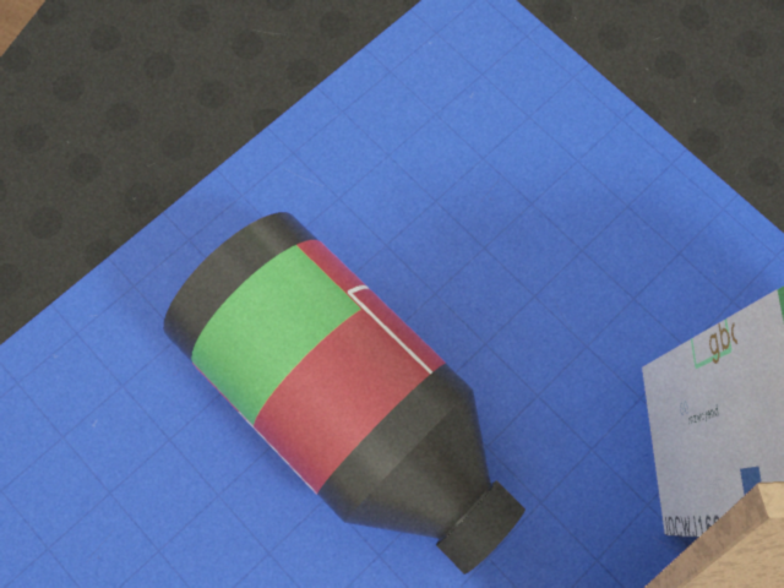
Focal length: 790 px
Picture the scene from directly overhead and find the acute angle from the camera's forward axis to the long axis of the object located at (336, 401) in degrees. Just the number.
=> 49
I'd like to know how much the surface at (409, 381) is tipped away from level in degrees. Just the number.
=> 27
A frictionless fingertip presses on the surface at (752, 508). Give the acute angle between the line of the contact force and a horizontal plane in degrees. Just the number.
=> 0
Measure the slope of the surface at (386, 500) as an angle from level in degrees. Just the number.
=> 50
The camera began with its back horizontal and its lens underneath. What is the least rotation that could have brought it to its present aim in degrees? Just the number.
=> 16
